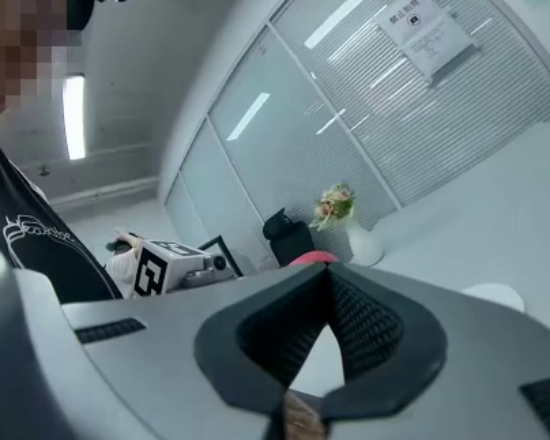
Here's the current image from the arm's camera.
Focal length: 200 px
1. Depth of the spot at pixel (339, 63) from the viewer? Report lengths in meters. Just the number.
0.95
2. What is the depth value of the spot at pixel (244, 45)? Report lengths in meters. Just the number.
1.37
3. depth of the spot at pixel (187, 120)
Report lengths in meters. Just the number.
2.32
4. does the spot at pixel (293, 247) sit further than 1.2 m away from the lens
Yes
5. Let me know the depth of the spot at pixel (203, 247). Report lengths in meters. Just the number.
1.63
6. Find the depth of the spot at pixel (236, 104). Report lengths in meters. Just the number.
1.68
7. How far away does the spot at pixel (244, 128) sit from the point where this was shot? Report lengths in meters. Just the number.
1.71
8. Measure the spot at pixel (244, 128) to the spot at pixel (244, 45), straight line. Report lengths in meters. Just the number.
0.73
